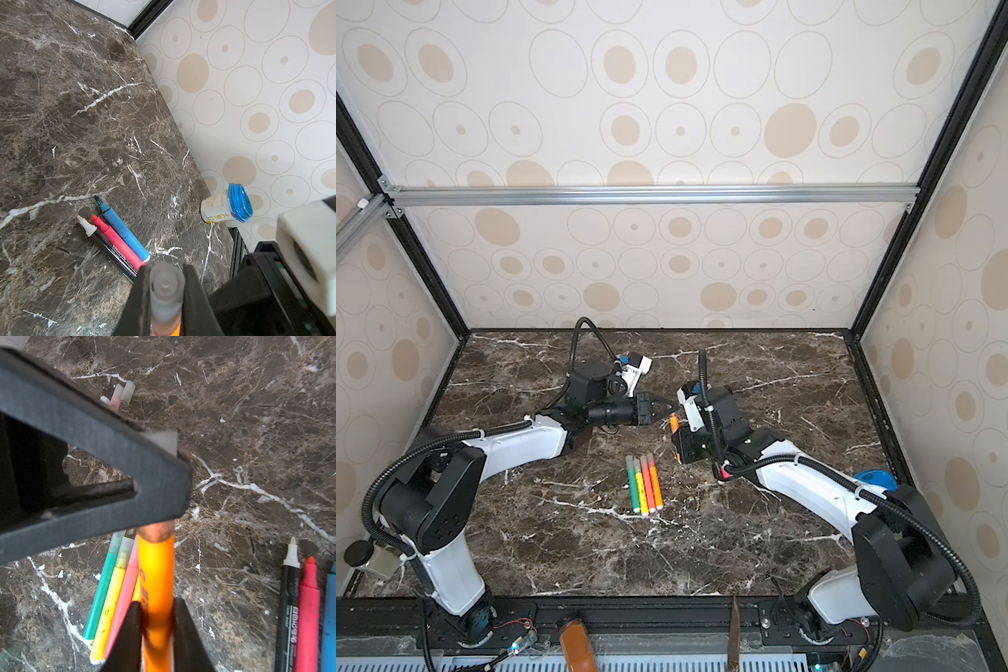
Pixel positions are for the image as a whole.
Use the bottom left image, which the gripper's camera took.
By how much, and which way, is the orange pen at (155, 568) off to the side of the gripper? Reply in plain English.
0.1 cm left, approximately.

How far should the fingers shift up or down, in the wrist frame, to be in line with the orange pen at (155, 568)? Reply in plain English.
Offset is 2.9 cm up.

